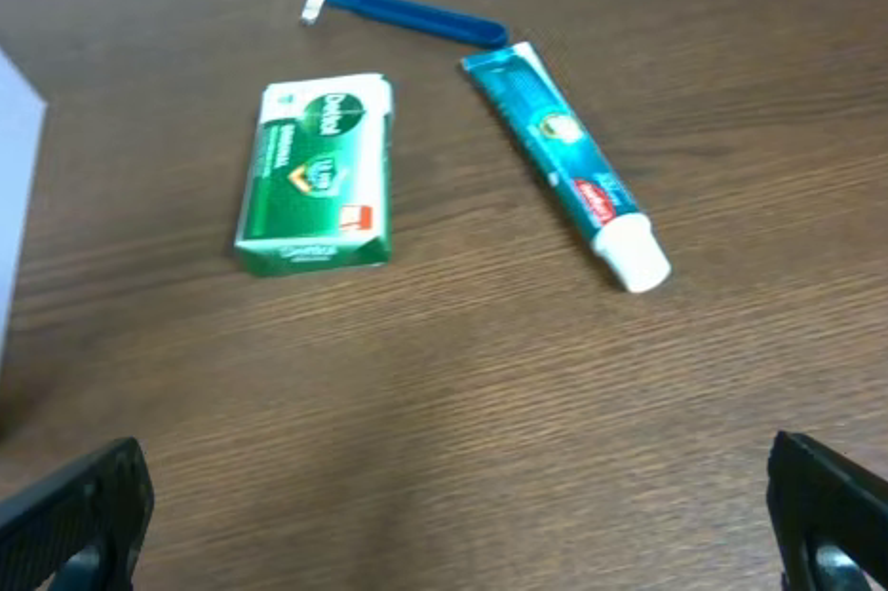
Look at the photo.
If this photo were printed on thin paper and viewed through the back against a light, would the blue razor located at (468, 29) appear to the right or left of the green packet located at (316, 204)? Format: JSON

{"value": "left"}

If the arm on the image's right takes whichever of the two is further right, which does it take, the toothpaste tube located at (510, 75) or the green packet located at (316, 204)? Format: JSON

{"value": "the toothpaste tube"}

